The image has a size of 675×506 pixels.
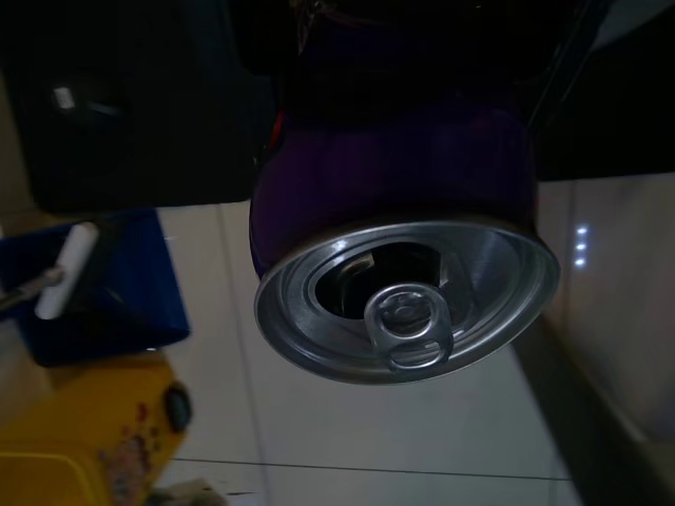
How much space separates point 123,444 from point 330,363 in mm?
618

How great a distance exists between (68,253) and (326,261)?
0.629m

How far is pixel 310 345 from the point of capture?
82 mm

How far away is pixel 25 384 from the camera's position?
63.0 cm

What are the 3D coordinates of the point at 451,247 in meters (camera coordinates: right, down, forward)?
(0.017, -0.002, 0.063)

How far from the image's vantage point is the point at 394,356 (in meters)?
0.067

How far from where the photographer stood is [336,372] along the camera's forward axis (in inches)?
3.41

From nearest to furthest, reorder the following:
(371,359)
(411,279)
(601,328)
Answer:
(411,279)
(371,359)
(601,328)

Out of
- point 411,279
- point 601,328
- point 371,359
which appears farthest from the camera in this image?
point 601,328

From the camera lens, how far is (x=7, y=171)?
24.23 inches

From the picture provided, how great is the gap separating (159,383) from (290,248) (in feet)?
2.364

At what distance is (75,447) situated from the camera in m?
0.501

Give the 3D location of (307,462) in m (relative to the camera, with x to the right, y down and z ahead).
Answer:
(-0.055, 0.356, 0.730)

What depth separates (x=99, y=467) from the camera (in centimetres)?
52.1

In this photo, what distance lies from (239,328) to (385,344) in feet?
2.083

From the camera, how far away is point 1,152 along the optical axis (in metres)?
0.607

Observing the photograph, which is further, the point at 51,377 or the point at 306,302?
the point at 51,377

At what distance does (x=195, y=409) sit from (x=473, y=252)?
0.774m

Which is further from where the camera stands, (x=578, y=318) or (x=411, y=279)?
(x=578, y=318)

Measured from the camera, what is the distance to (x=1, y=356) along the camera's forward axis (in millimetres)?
601

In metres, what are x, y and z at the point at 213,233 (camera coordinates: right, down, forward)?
(-0.187, -0.039, 0.624)

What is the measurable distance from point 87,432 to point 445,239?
2.042 ft

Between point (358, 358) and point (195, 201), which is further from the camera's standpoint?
point (195, 201)
